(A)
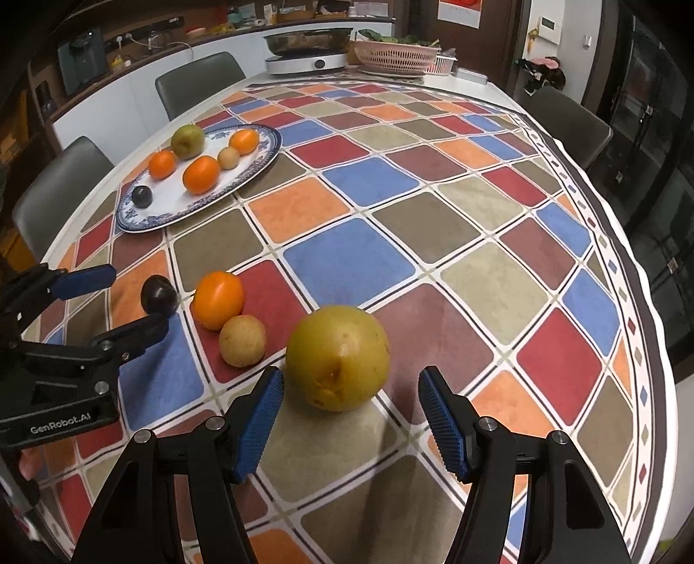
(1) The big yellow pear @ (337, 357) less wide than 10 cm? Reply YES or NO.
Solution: YES
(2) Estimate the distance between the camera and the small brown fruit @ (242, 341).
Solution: 12.3 cm
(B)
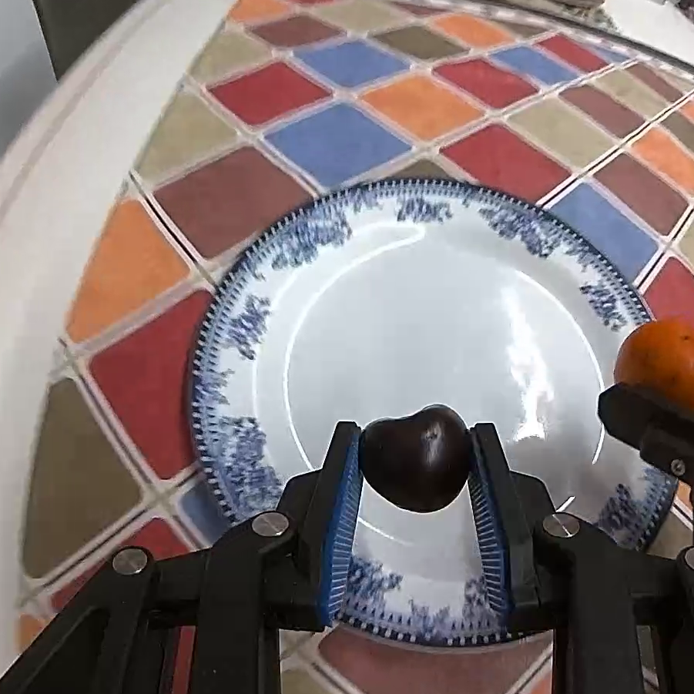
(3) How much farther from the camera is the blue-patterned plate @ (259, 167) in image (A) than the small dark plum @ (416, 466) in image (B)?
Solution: 11.4 cm
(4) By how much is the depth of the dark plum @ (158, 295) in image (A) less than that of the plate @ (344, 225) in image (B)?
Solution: 8.2 cm
